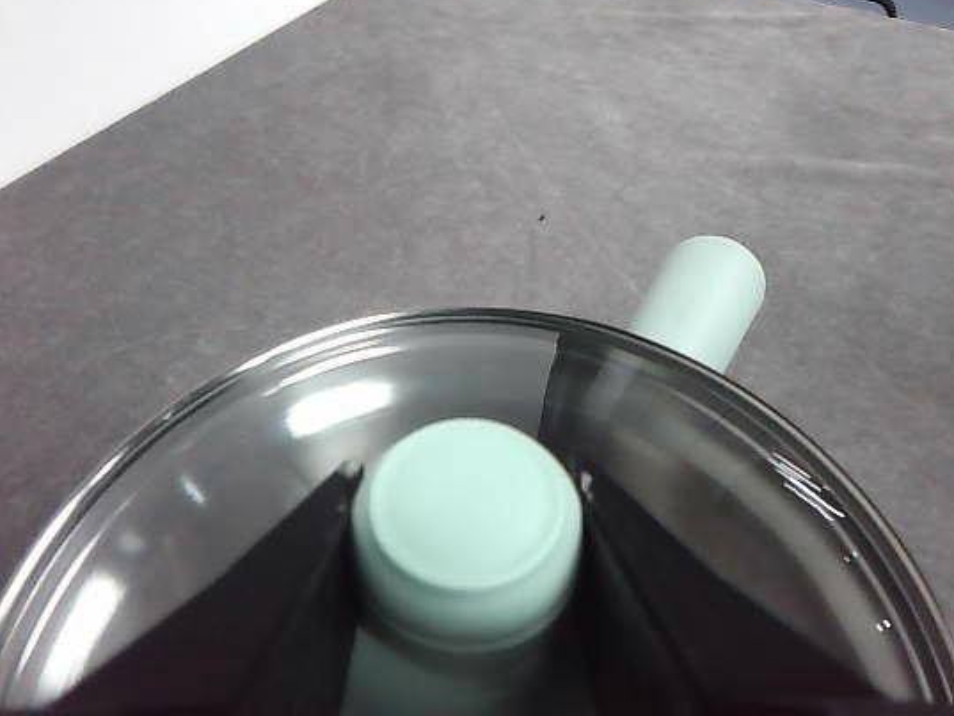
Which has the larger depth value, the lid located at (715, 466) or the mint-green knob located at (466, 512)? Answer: lid
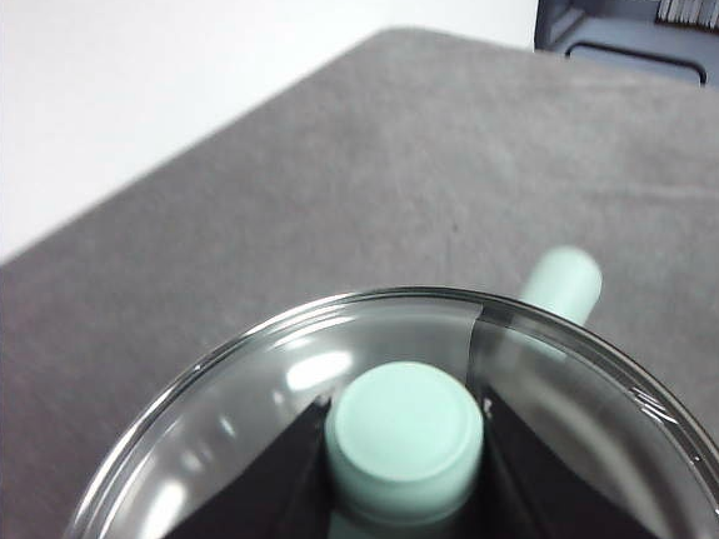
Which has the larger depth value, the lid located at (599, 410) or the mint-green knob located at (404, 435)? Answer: lid
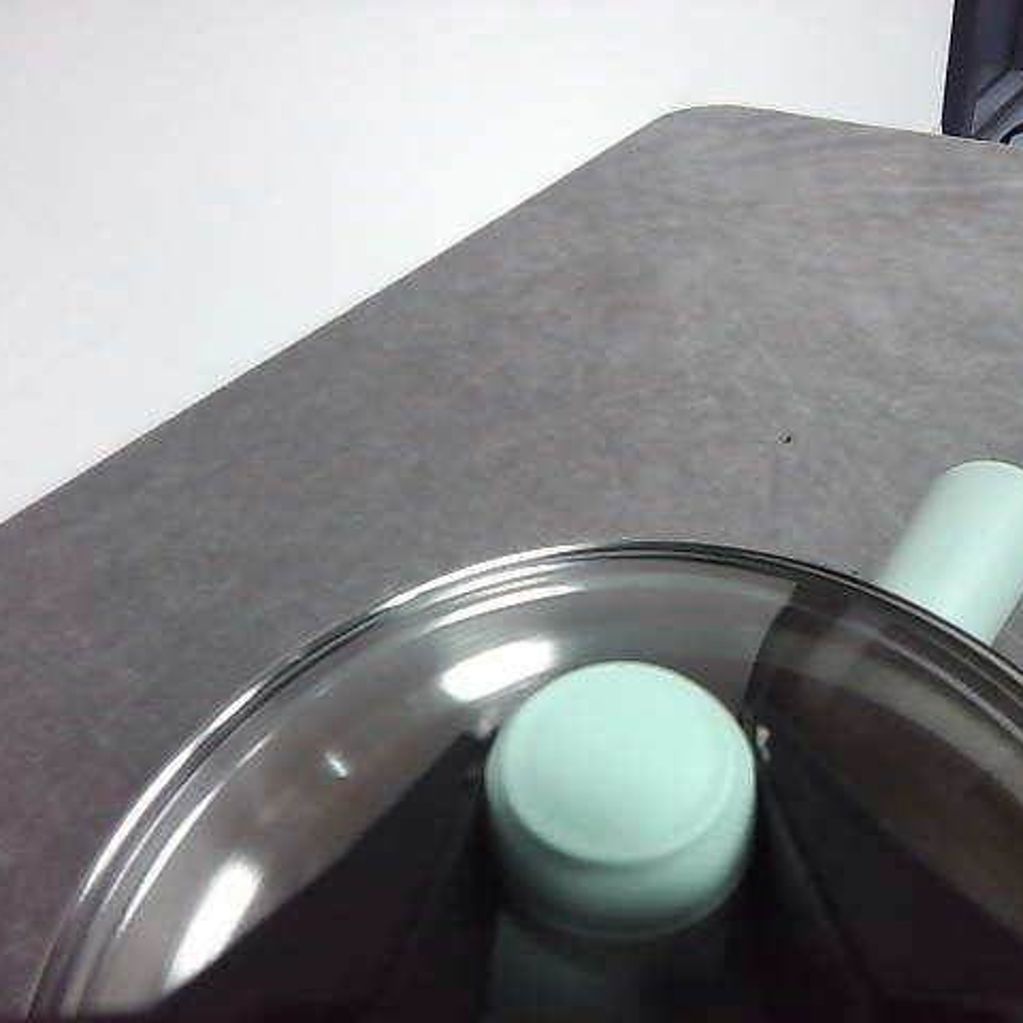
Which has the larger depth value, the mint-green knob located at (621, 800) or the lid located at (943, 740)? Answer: lid
